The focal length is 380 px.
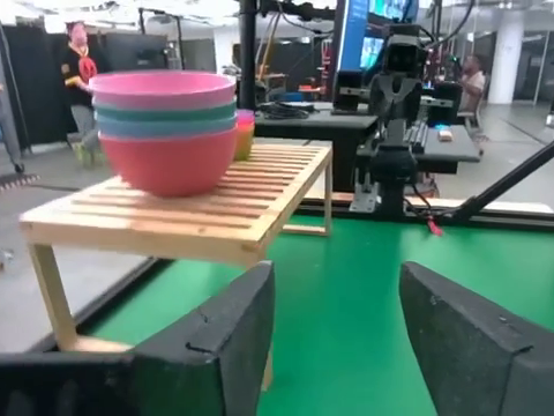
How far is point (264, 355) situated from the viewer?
9.2cm

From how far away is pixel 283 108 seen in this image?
1268 millimetres

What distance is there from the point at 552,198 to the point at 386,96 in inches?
123.16

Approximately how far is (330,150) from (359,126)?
0.510 m

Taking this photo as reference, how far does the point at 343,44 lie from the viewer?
3.261 ft

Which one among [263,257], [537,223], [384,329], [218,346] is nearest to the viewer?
[218,346]

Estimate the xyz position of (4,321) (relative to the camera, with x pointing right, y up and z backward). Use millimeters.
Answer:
(-1319, -552, -1891)

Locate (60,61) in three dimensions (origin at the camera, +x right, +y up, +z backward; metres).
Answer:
(-2.741, 1.857, -4.942)

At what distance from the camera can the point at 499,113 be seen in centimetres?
443.6

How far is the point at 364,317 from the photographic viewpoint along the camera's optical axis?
18.88 inches

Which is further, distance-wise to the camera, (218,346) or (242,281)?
(242,281)

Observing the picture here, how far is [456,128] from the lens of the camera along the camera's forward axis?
1441 mm

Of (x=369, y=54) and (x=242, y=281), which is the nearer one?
(x=242, y=281)

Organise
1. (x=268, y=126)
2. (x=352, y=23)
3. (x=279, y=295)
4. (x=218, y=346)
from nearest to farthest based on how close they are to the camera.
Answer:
(x=218, y=346) < (x=279, y=295) < (x=352, y=23) < (x=268, y=126)

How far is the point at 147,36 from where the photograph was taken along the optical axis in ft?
14.982

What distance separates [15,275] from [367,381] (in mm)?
2540

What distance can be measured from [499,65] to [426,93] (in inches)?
188.70

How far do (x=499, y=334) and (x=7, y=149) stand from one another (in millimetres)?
5534

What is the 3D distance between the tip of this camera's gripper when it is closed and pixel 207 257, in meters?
0.240

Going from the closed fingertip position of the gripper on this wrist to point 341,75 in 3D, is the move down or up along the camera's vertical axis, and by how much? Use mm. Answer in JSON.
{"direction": "up", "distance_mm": 227}

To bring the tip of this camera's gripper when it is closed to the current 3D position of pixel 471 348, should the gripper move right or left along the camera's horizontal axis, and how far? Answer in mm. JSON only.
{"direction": "right", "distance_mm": 18}

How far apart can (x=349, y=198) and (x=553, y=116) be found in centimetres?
472.2

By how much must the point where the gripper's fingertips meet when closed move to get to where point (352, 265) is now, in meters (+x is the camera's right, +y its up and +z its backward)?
(0.107, -0.074, -0.497)

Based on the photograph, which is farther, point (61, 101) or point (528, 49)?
point (61, 101)

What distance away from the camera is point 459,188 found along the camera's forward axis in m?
3.034

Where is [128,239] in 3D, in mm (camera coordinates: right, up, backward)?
(-135, -29, -352)

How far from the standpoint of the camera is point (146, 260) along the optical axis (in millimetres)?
625
